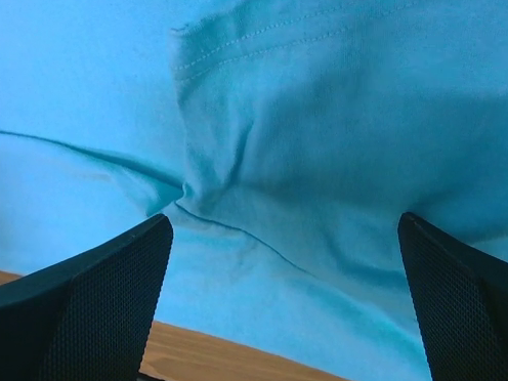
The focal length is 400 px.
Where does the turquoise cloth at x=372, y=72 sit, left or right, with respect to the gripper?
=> With the gripper as reference, the turquoise cloth at x=372, y=72 sits to the right.
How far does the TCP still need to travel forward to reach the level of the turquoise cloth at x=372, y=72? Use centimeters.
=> The fingertips would draw level with the turquoise cloth at x=372, y=72 after a forward move of 2.5 centimeters.
